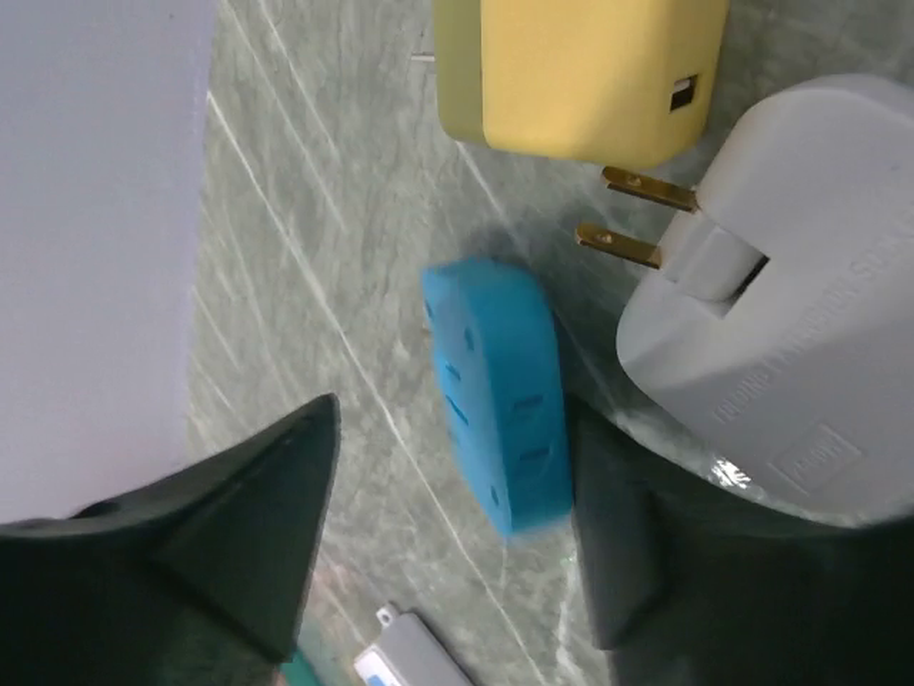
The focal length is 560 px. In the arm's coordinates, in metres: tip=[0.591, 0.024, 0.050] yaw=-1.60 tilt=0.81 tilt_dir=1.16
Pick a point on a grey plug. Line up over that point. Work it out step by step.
Grey plug: at (799, 316)
Where the gripper would land: (456, 404)
Offset right in the image: about 0.068 m
Offset up in the image: about 0.052 m
Image right, in the arm's axes = (cos(yaw), sin(yaw)) = (cos(-1.60), sin(-1.60)) = (-0.029, -1.000)
Image up, in the arm's axes = (-sin(yaw), cos(yaw)) = (1.000, -0.029)
Move = offset right * image right + offset up * image up = 0.068 * (-0.029, -1.000) + 0.052 * (1.000, -0.029) = (0.050, -0.070) m
Target = tip + move = (0.591, 0.024) + (0.050, -0.070) = (0.641, -0.046) m
Length of the move = sqrt(0.050^2 + (-0.070)^2) = 0.086 m
Lined up before moving (within 0.02 m)? 0.086 >= 0.02, so no
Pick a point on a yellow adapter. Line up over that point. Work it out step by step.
Yellow adapter: at (579, 72)
Where the gripper would land: (456, 404)
Offset right in the image: about 0.030 m
Offset up in the image: about 0.085 m
Image right, in the arm's axes = (cos(yaw), sin(yaw)) = (cos(-1.60), sin(-1.60)) = (-0.029, -1.000)
Image up, in the arm's axes = (-sin(yaw), cos(yaw)) = (1.000, -0.029)
Move = offset right * image right + offset up * image up = 0.030 * (-0.029, -1.000) + 0.085 * (1.000, -0.029) = (0.084, -0.032) m
Target = tip + move = (0.591, 0.024) + (0.084, -0.032) = (0.675, -0.008) m
Length of the move = sqrt(0.084^2 + (-0.032)^2) = 0.090 m
Lined up before moving (within 0.02 m)? 0.090 >= 0.02, so no
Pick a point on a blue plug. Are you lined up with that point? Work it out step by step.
Blue plug: at (497, 393)
Where the gripper would land: (456, 404)
Offset right in the image: about 0.020 m
Offset up in the image: about 0.020 m
Image right, in the arm's axes = (cos(yaw), sin(yaw)) = (cos(-1.60), sin(-1.60)) = (-0.029, -1.000)
Image up, in the arm's axes = (-sin(yaw), cos(yaw)) = (1.000, -0.029)
Move = offset right * image right + offset up * image up = 0.020 * (-0.029, -1.000) + 0.020 * (1.000, -0.029) = (0.019, -0.021) m
Target = tip + move = (0.591, 0.024) + (0.019, -0.021) = (0.610, 0.003) m
Length of the move = sqrt(0.019^2 + (-0.021)^2) = 0.028 m
Lined up (within 0.02 m)? 0.028 >= 0.02, so no
